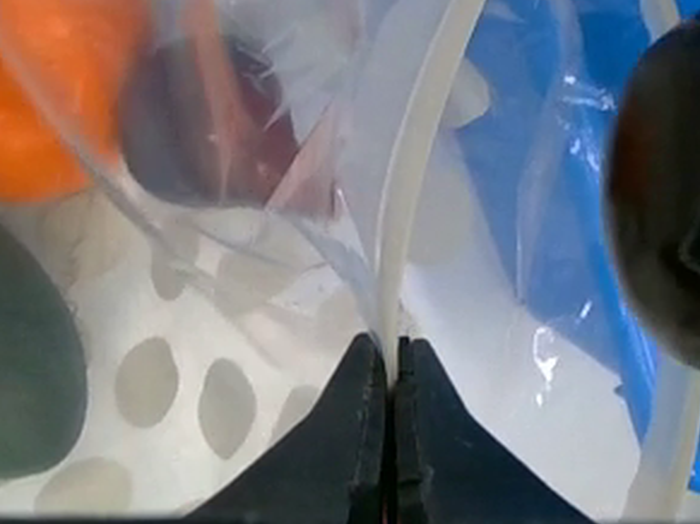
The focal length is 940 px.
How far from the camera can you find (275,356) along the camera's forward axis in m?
0.353

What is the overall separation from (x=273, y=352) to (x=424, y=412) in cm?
24.7

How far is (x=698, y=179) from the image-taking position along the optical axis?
134mm

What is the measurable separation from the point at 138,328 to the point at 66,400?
0.034m

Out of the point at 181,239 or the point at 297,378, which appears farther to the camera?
the point at 297,378

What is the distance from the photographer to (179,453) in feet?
1.148

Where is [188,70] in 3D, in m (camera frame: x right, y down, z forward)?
(-0.051, -0.062, 0.304)

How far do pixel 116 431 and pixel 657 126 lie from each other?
0.250 m

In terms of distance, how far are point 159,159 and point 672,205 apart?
19.7 centimetres

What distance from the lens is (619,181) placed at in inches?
5.80

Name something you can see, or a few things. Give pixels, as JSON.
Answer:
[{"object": "zipper strip", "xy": [467, 15]}]

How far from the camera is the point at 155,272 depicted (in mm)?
333

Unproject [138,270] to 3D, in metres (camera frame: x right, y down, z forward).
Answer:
(-0.073, 0.003, 0.330)

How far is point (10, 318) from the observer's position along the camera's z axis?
1.021 feet

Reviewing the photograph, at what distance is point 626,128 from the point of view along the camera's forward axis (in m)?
0.147

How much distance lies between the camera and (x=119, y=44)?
28.5 centimetres
